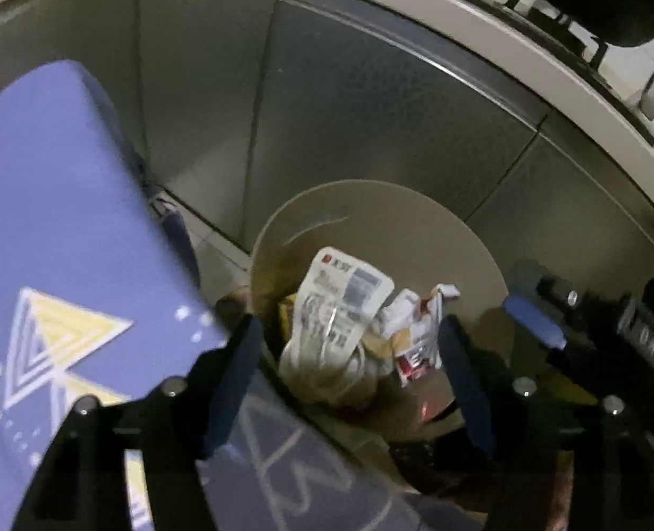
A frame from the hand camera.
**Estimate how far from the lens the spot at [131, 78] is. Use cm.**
About 56.2 centimetres.

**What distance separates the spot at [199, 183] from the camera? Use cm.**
It's roughly 72.1 centimetres from the lens.

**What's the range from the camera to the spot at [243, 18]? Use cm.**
Approximately 37.3 centimetres.

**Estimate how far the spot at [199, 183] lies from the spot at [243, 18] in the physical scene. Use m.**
About 0.425 metres apart.

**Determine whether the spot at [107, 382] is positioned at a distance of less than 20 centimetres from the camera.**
Yes

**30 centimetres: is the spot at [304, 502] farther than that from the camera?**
No

